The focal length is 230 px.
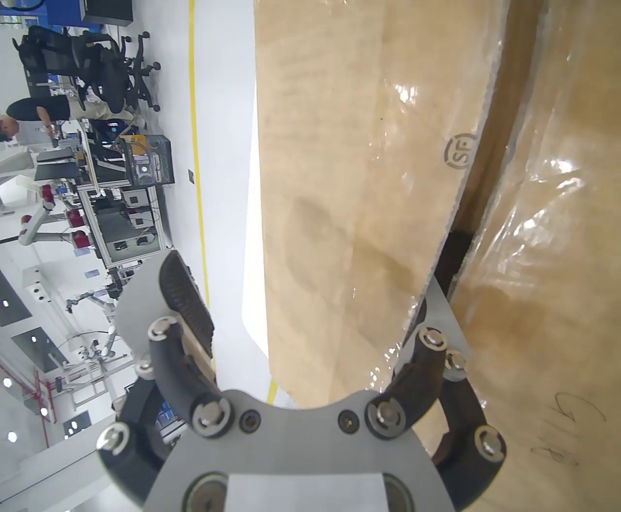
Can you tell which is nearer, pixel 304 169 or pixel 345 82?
pixel 345 82

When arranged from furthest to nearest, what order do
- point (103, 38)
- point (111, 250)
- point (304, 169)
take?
point (111, 250), point (103, 38), point (304, 169)

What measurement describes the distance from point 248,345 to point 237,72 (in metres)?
2.31

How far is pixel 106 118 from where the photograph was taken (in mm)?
2448

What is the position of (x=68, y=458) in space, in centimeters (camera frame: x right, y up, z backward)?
(-448.2, -386.1, -385.5)

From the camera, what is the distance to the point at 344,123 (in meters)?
0.09

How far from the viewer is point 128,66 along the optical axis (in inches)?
79.81

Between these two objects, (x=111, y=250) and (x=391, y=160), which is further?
(x=111, y=250)

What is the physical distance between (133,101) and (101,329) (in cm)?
484.8

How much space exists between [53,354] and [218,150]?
20.226 feet

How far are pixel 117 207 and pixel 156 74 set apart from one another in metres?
1.86

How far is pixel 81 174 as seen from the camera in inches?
93.40

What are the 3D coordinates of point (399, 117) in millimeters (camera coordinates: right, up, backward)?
(32, 47, -75)

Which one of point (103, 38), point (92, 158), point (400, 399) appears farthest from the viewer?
point (92, 158)

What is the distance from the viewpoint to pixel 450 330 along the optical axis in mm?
84

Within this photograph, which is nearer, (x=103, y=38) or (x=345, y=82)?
(x=345, y=82)

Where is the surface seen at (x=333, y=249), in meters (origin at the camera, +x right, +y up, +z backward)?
(0.016, 0.004, -0.118)

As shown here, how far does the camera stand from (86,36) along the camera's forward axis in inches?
68.04

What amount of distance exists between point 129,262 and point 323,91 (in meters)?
4.01

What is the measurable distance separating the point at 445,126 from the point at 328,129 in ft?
0.15

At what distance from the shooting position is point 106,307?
4430 mm

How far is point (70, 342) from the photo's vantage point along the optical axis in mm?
4569

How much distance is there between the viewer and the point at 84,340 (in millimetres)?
4656
